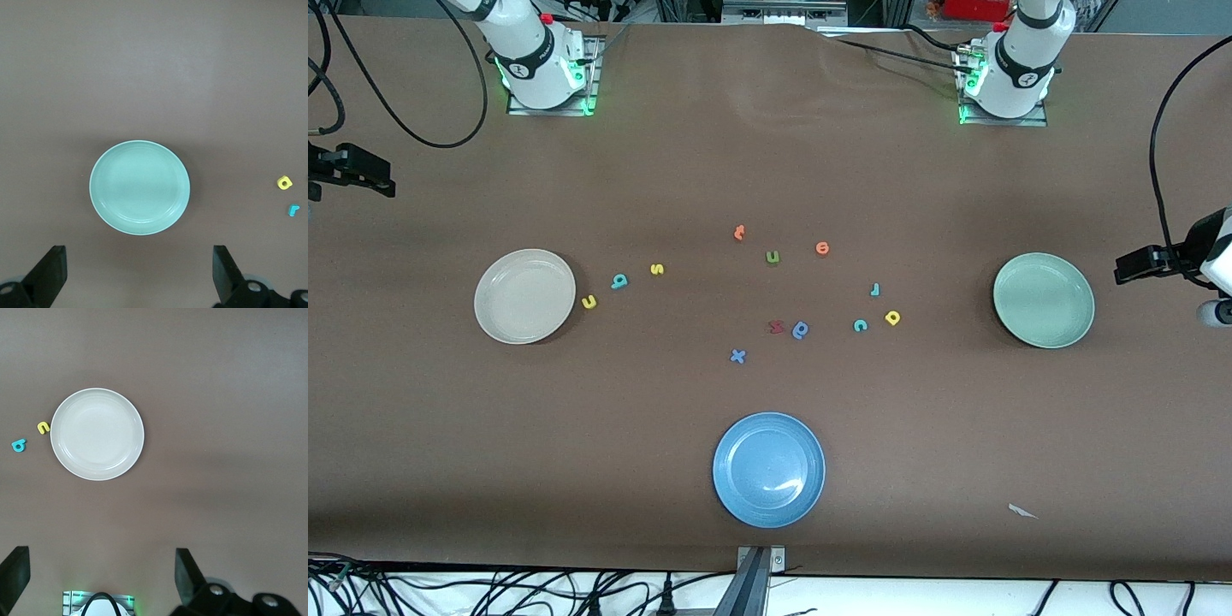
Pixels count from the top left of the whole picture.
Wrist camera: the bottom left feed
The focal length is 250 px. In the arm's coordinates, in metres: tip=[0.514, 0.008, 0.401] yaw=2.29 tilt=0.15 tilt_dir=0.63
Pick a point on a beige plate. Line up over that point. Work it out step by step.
Beige plate: pixel (97, 434)
Where the gripper would land: (116, 442)
Gap right in the image ≈ -0.042 m
Gap up in the image ≈ 0.018 m
Image right, in the arm's axes = (cos(yaw), sin(yaw)) = (cos(2.29), sin(2.29)) = (-0.659, 0.752)
Image up, in the arm's axes = (-sin(yaw), cos(yaw)) = (-0.752, -0.659)
Move = gap right × image right + gap up × image up = -0.042 × (-0.659, 0.752) + 0.018 × (-0.752, -0.659) = (0.014, -0.043) m
New position = tip + move = (0.514, 0.008) + (0.014, -0.043) = (0.528, -0.035) m
Length of the move = √(0.014² + (-0.043)²) = 0.045 m
Lined up before moving (within 0.02 m)? 0.045 ≥ 0.02, so no
